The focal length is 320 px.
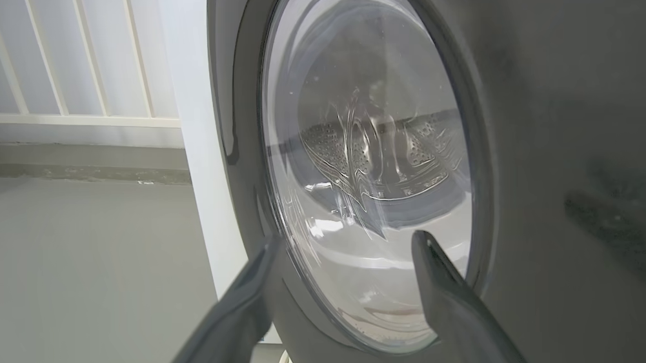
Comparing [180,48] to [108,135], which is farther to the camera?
[108,135]

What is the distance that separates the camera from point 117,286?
82.5cm

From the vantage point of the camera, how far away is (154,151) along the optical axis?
1.517 metres

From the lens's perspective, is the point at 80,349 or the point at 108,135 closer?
the point at 80,349

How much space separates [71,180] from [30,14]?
63.2 cm

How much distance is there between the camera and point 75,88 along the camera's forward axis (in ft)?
4.506

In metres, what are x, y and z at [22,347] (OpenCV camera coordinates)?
(-0.604, 0.333, 0.668)

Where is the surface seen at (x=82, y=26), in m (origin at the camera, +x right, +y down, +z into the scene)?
(-0.888, -0.573, 1.248)

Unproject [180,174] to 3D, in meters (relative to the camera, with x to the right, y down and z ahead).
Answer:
(-0.562, -0.026, 1.330)

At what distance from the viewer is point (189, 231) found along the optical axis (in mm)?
1045

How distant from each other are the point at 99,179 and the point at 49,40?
55.6 cm

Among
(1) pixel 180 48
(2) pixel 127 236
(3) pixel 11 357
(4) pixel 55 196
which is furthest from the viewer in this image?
(4) pixel 55 196

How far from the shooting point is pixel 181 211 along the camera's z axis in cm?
115.5

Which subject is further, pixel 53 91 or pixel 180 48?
pixel 53 91

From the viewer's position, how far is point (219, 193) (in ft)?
1.633

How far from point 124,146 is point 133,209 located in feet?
1.716

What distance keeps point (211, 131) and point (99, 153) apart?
4.322 ft

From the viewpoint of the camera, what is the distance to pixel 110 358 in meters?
0.646

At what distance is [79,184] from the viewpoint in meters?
1.366

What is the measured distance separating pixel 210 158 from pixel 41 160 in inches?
54.95

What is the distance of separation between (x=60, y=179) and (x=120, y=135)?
0.288 m

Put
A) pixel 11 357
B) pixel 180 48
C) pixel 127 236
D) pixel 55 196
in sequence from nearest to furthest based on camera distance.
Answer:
1. pixel 180 48
2. pixel 11 357
3. pixel 127 236
4. pixel 55 196

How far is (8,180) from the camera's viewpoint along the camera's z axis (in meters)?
1.397
